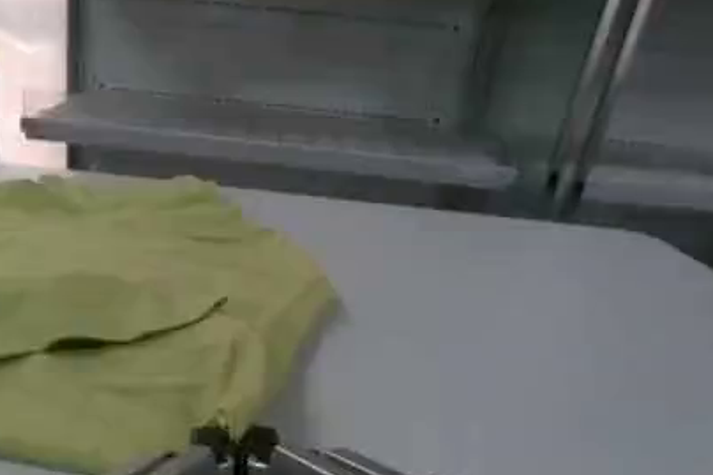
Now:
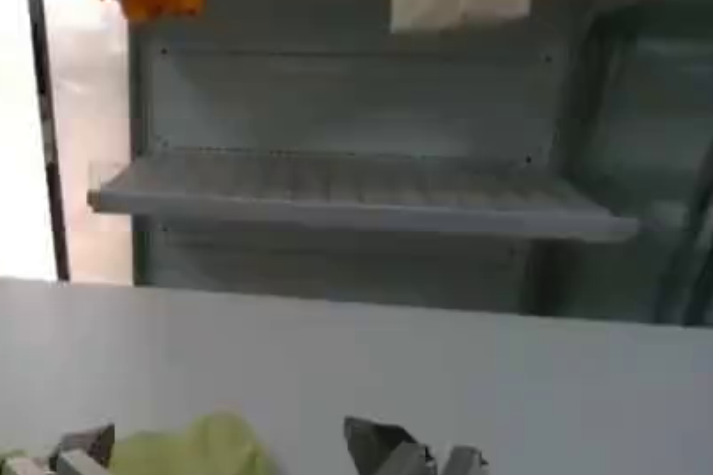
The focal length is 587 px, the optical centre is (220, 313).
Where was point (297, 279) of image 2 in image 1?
hidden
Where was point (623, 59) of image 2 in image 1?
[518, 29]
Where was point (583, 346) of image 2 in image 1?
[420, 221]
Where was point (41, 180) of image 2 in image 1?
out of view
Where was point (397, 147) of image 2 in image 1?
[321, 100]
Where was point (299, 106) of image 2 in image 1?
[231, 55]
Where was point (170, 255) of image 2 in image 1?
hidden
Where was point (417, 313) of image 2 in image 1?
[296, 196]
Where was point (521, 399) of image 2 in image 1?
[359, 244]
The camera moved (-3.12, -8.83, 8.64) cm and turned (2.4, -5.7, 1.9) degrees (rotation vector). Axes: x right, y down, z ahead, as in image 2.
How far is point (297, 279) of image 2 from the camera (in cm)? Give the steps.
Match in image 1: hidden, so can't triangulate
Depth by eye ≈ 141.0 cm
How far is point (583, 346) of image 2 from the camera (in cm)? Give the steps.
Match in image 1: (420, 221)
Lens distortion: small
Corrected for the turn = (420, 221) rotated by (-2.4, 5.7, -1.9) degrees = (483, 235)
Shift in y = 235 − 346 = -111 px
Pixels from centre = 235 − 313 = -78 px
Depth = (focal length × move down − pixels from centre × move ahead) / shift = (587 × (-8.83) − (-78) × 8.64) / (-111) = (-5183.21 − (-673.92)) / (-111) = -4509.29 / (-111) = 40.6 cm
